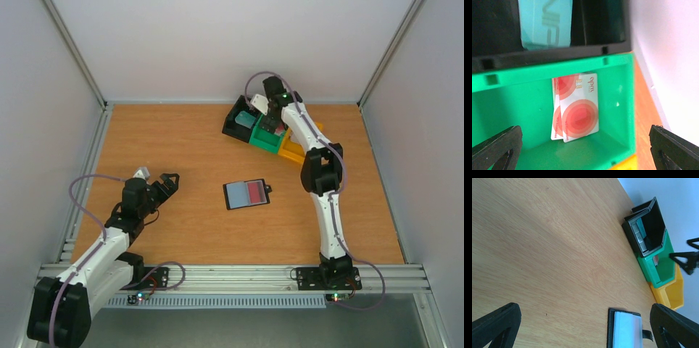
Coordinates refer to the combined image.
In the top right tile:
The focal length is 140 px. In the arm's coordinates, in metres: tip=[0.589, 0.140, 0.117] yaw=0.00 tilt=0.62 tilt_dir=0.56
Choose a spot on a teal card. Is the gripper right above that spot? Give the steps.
Teal card: at (544, 24)
Spot straight below the gripper: (545, 100)
Offset right in the picture ≈ -0.003 m
Offset up in the picture ≈ 0.089 m
Picture right, in the arm's axes = (cos(yaw), sin(yaw)) = (cos(0.00), sin(0.00)) = (1.000, 0.000)
Picture up, in the arm's axes = (-sin(yaw), cos(yaw)) = (0.000, 1.000)
Move = offset right × picture right + offset up × picture up = -0.003 × (1.000, 0.000) + 0.089 × (0.000, 1.000) = (-0.003, 0.089) m
Target = tip + move = (0.589, 0.140) + (-0.003, 0.089) = (0.586, 0.229) m
Length of the move = √((-0.003)² + 0.089²) = 0.089 m
Lined up (within 0.02 m)? 0.089 ≥ 0.02, so no
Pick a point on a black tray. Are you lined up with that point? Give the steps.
Black tray: at (493, 31)
Spot straight below the gripper: (545, 100)
Offset right in the picture ≈ -0.052 m
Offset up in the picture ≈ 0.080 m
Picture right, in the arm's axes = (cos(yaw), sin(yaw)) = (cos(0.00), sin(0.00)) = (1.000, 0.000)
Picture up, in the arm's axes = (-sin(yaw), cos(yaw)) = (0.000, 1.000)
Move = offset right × picture right + offset up × picture up = -0.052 × (1.000, 0.000) + 0.080 × (0.000, 1.000) = (-0.052, 0.080) m
Target = tip + move = (0.589, 0.140) + (-0.052, 0.080) = (0.537, 0.220) m
Length of the move = √((-0.052)² + 0.080²) = 0.095 m
Lined up (within 0.02 m)? 0.095 ≥ 0.02, so no
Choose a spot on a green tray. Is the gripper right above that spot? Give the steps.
Green tray: at (514, 106)
Spot straight below the gripper: (545, 100)
Offset right in the picture ≈ -0.036 m
Offset up in the picture ≈ -0.002 m
Picture right, in the arm's axes = (cos(yaw), sin(yaw)) = (cos(0.00), sin(0.00)) = (1.000, 0.000)
Picture up, in the arm's axes = (-sin(yaw), cos(yaw)) = (0.000, 1.000)
Move = offset right × picture right + offset up × picture up = -0.036 × (1.000, 0.000) + (-0.002) × (0.000, 1.000) = (-0.036, -0.002) m
Target = tip + move = (0.589, 0.140) + (-0.036, -0.002) = (0.553, 0.138) m
Length of the move = √((-0.036)² + (-0.002)²) = 0.036 m
Lined up (within 0.02 m)? 0.036 ≥ 0.02, so no
